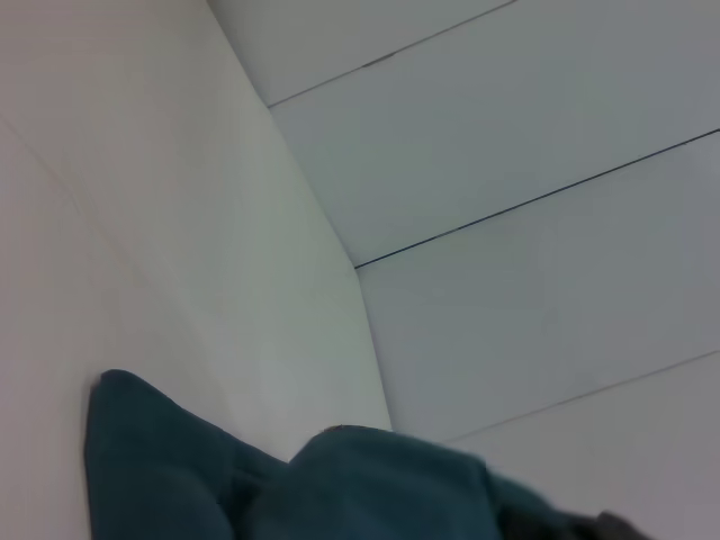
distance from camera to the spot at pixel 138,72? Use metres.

Close to 0.537 metres.

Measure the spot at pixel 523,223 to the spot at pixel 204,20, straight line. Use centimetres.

Approximately 64.1 centimetres.

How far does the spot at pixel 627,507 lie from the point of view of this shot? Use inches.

Close to 34.2 inches.

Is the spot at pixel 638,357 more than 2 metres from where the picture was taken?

no

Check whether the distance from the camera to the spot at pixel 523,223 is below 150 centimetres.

yes

